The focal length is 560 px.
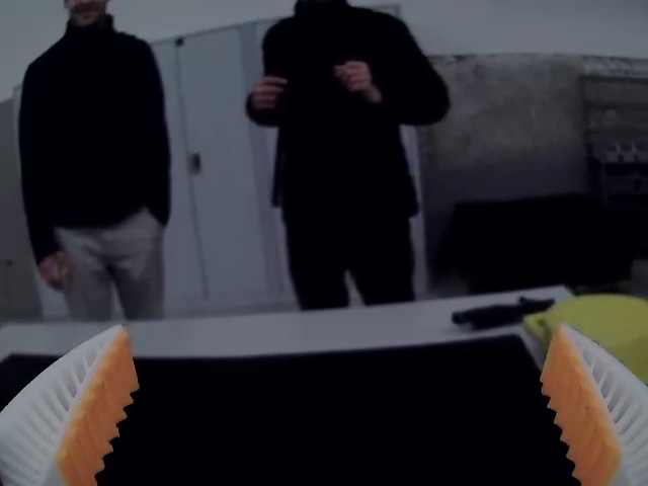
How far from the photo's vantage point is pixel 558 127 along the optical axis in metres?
3.831

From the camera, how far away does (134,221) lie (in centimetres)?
167.1

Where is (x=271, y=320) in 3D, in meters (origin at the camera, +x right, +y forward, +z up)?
(-0.121, 1.135, -0.136)

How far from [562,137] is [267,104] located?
3072 millimetres

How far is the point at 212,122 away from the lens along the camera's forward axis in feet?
11.717

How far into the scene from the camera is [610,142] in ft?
12.487

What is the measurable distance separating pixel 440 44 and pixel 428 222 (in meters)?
1.337

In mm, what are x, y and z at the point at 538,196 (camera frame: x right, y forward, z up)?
(1551, 3935, 424)

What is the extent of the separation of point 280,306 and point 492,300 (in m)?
2.804

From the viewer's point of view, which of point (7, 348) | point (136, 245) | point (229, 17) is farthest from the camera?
point (229, 17)

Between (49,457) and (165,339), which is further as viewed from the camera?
(165,339)

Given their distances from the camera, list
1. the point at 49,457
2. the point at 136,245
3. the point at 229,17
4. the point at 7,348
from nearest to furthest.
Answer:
the point at 49,457, the point at 7,348, the point at 136,245, the point at 229,17

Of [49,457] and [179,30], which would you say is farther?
[179,30]

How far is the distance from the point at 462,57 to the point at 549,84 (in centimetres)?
70.8

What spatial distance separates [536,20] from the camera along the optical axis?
3.610 metres

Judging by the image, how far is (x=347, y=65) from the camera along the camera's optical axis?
1.399 meters

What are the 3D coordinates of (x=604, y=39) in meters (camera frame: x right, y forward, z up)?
(2.162, 3.597, 1.687)

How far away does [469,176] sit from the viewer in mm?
3985

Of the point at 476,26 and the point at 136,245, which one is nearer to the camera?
the point at 136,245

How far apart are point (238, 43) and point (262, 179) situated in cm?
94.6

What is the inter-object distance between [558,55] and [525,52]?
0.276 metres

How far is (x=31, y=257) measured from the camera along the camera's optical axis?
3.958 meters

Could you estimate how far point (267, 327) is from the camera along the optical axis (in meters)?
1.093
